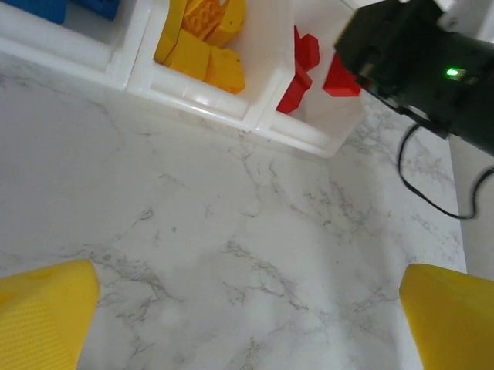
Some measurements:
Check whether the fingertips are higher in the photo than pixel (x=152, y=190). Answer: no
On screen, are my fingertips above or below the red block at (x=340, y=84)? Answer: below
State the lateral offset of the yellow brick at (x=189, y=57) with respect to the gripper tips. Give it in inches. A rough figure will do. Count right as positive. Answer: -2
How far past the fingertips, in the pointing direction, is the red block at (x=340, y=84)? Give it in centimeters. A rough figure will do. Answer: 22
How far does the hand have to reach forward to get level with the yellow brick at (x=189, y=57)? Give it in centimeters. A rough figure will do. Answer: 22
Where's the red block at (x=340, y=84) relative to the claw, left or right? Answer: right
